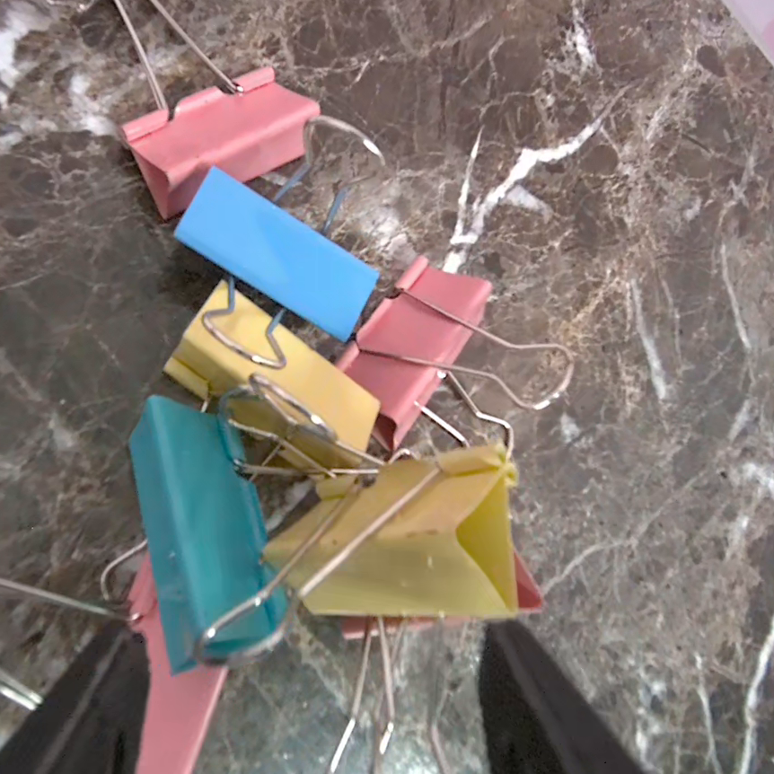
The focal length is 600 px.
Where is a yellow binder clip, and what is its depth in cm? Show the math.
Location: (234, 332)
Endpoints: (191, 322), (363, 450)
Size in the image = √((363 - 191)² + (450 - 322)²) = 214 px
Physical size ≈ 5.0 cm
Depth = focal length · physical size / size in the image = 600 · 5.0 / 214 = 14.0 cm
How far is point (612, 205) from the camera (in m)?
0.234
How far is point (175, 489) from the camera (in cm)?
12.7
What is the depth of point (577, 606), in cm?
18.4
